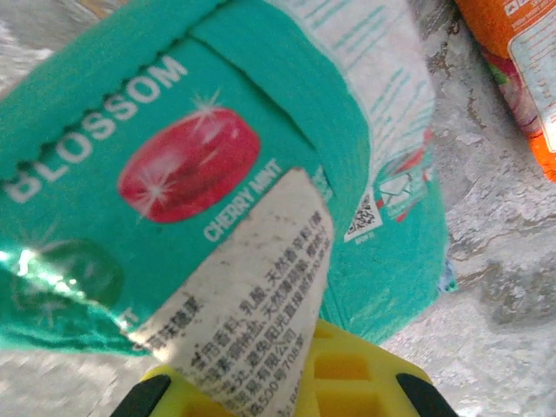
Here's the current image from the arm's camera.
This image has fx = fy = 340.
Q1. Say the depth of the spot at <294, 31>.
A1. ~0.06 meters

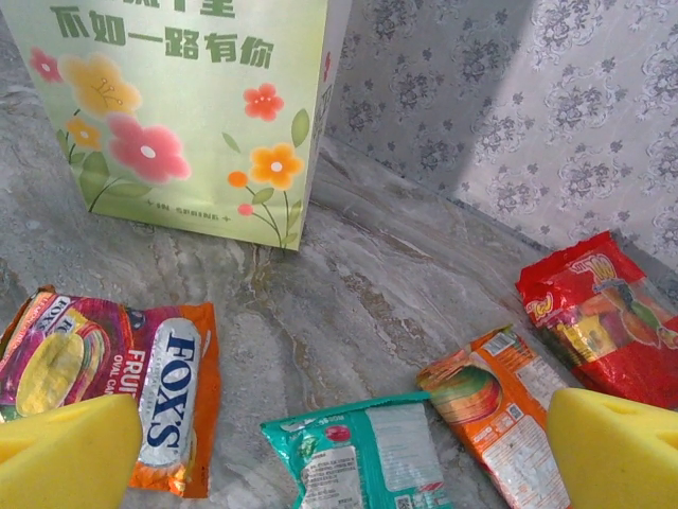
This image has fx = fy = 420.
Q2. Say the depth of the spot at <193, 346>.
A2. ~0.30 meters

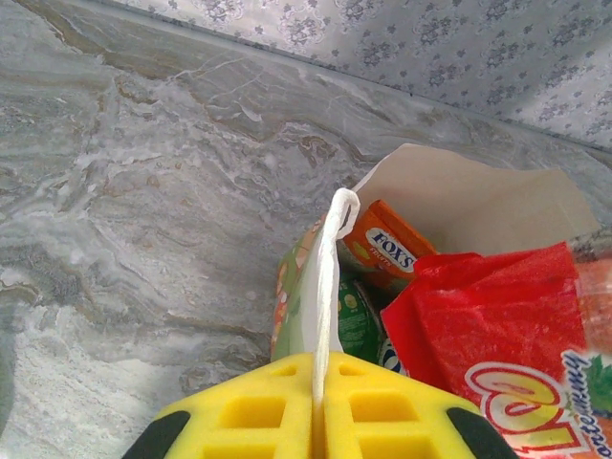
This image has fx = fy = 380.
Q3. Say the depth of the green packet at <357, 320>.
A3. ~0.29 meters

